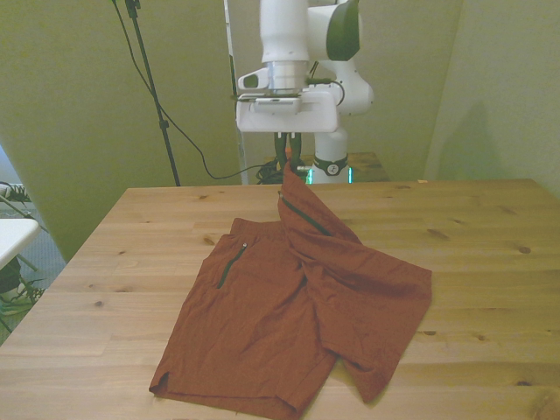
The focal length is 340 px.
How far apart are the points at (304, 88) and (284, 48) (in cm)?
7.8
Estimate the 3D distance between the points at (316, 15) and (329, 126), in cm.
20.5
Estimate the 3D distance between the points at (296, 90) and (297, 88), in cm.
0.5
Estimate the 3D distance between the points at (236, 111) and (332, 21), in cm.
23.8
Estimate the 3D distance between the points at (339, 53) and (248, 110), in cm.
20.2
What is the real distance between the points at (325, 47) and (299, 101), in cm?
11.8
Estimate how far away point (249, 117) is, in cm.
66.3
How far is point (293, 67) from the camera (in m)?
0.590
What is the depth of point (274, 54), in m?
0.587
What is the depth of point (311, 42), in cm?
64.1
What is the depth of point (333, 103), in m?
0.611
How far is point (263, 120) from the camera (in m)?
0.657
